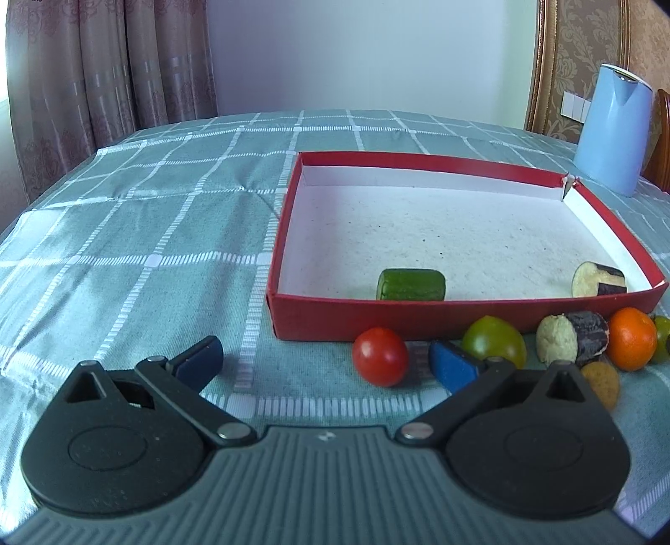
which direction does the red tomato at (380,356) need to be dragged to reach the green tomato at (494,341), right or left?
Right
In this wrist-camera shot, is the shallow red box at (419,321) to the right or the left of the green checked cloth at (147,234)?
Right
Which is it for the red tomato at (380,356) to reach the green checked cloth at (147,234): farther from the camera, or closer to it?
Farther
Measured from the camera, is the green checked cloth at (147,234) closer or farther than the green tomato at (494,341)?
Farther
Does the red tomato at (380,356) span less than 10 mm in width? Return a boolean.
False
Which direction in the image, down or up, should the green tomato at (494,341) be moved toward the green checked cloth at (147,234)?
Up
